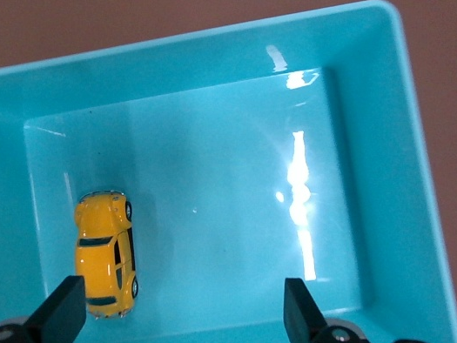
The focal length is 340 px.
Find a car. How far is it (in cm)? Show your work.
Position in the image: (106, 253)
Endpoints: (99, 191), (110, 317)
Size in the image = sqrt((110 - 99)^2 + (317 - 191)^2) = 126 px
Real size ≈ 10.8 cm
Depth = focal length * real size / size in the image = 340 * 10.8 / 126 = 29.1 cm
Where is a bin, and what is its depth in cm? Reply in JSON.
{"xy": [413, 154], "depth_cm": 21.5}
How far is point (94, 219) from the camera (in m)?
0.284
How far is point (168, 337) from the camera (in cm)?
30.4
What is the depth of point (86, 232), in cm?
28.4
